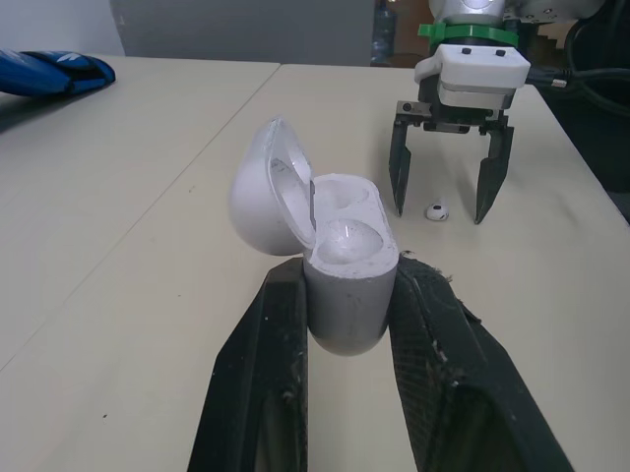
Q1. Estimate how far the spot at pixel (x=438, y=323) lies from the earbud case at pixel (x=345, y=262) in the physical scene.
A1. 0.9 inches

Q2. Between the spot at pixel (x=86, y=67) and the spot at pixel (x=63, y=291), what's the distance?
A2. 17.3 inches

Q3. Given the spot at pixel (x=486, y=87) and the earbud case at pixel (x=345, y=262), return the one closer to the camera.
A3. The earbud case at pixel (x=345, y=262)

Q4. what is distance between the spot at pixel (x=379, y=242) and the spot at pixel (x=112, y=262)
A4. 10.3 inches

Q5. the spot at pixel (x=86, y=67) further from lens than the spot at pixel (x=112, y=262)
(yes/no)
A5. Yes

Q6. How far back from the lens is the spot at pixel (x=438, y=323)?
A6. 2.6 inches

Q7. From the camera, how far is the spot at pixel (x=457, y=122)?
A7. 11.0 inches

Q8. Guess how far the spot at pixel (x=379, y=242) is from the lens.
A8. 3.4 inches

